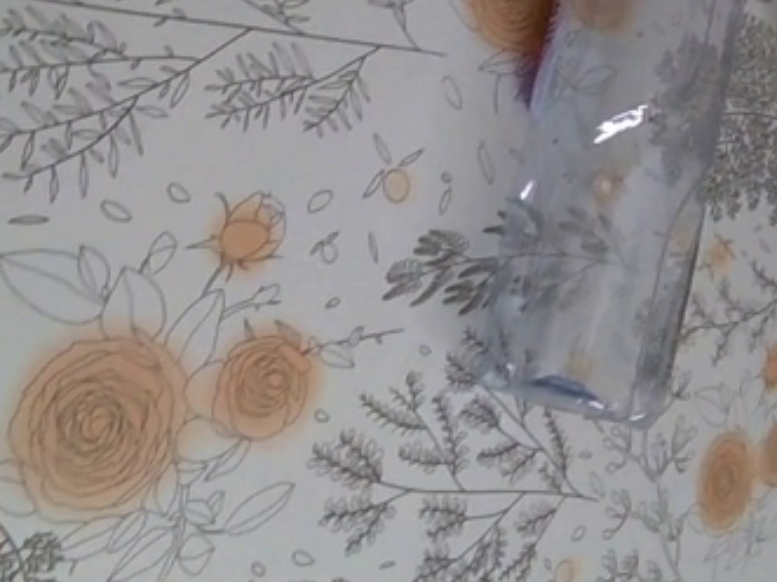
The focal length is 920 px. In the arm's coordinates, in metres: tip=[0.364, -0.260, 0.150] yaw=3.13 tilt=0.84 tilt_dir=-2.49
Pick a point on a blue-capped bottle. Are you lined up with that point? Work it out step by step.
Blue-capped bottle: at (604, 212)
Spot straight below the gripper: (25, 345)
Offset right in the picture ≈ 0.138 m
Offset up in the picture ≈ 0.026 m
Picture right, in the arm's axes = (cos(yaw), sin(yaw)) = (cos(3.13), sin(3.13)) = (-1.000, 0.012)
Picture up, in the arm's axes = (-sin(yaw), cos(yaw)) = (-0.012, -1.000)
Move = offset right · picture right + offset up · picture up = 0.138 · (-1.000, 0.012) + 0.026 · (-0.012, -1.000) = (-0.138, -0.024) m
Target = tip + move = (0.364, -0.260) + (-0.138, -0.024) = (0.226, -0.284) m
Length of the move = √((-0.138)² + (-0.024)²) = 0.140 m
Lined up (within 0.02 m)? 0.140 ≥ 0.02, so no
